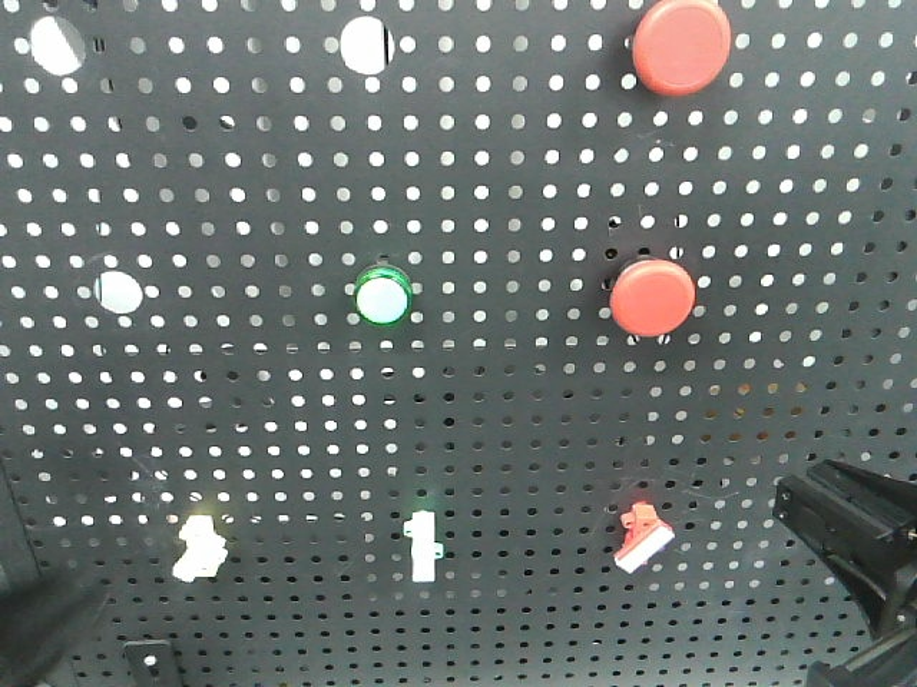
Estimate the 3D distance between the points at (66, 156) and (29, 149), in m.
0.016
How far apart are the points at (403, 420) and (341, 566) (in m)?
0.111
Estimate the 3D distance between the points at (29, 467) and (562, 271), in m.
0.308
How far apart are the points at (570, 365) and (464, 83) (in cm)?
14.9
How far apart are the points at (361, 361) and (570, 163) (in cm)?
14.2
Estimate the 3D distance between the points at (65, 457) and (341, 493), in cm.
15.1
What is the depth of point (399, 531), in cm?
41.1
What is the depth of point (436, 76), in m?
0.302
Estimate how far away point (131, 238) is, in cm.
33.0
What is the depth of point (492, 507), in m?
0.406
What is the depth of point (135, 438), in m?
0.382
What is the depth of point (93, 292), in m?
0.341
